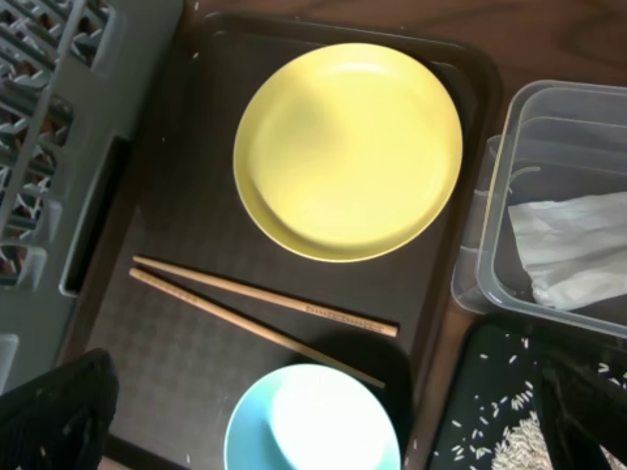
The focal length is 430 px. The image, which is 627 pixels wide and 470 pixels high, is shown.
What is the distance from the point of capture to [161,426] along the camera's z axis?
0.356 m

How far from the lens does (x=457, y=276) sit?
0.323 m

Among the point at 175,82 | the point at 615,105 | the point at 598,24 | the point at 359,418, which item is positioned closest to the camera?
the point at 615,105

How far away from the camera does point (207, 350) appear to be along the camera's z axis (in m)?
0.358

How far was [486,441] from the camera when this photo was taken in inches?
11.83

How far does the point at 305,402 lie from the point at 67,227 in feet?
0.803

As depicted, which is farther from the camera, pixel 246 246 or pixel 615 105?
pixel 246 246

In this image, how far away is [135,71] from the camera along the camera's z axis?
39.1 cm

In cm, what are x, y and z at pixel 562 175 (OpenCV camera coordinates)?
(18.9, -4.5, 31.8)

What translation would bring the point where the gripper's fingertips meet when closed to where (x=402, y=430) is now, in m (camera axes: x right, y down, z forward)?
(0.065, 0.111, 0.219)

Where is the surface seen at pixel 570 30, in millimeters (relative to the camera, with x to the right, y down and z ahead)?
(211, -168, 342)

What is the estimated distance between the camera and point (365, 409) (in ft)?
1.015

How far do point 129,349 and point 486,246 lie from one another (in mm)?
308

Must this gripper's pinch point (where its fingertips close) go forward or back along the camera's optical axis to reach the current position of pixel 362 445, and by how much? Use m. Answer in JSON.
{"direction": "forward", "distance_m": 0.215}

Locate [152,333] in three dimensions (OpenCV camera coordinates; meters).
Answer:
(-0.141, 0.086, 0.372)

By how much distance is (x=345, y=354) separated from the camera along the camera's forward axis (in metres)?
0.333

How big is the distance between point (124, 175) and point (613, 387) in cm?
40.6

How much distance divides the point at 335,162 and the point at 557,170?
0.173 meters

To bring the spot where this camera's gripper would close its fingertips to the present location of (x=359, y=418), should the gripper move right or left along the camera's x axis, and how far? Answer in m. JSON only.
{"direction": "right", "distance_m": 0.033}

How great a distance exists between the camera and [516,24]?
352mm

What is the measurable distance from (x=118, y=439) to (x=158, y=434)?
1.51 inches

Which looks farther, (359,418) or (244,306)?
(244,306)

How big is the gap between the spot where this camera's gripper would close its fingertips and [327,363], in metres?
0.248

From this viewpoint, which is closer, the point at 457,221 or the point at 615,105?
the point at 615,105

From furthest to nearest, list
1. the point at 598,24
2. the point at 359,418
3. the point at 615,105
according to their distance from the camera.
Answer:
1. the point at 598,24
2. the point at 359,418
3. the point at 615,105

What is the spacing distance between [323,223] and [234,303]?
10.1cm

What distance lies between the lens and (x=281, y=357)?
0.343 metres
